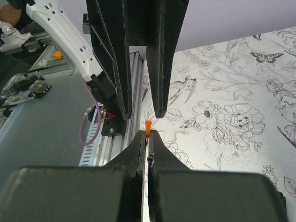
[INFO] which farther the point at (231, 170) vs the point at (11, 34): The point at (11, 34).
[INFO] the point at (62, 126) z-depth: 59.9 cm.
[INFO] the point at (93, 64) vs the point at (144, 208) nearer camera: The point at (144, 208).
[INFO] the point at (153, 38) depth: 14.2 cm.
